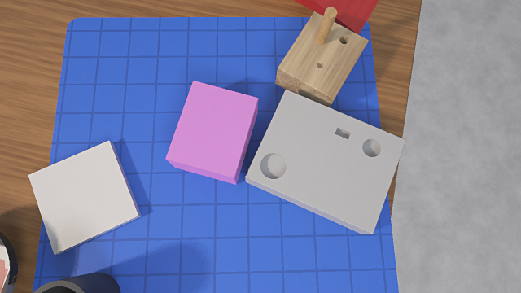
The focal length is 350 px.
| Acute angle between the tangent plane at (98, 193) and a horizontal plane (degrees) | 0 degrees |
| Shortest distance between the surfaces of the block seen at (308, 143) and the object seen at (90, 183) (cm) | 9.8 cm |
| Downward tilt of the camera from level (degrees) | 76 degrees |
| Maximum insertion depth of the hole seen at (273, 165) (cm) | 0.5 cm |
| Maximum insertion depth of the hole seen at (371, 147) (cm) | 0.7 cm |
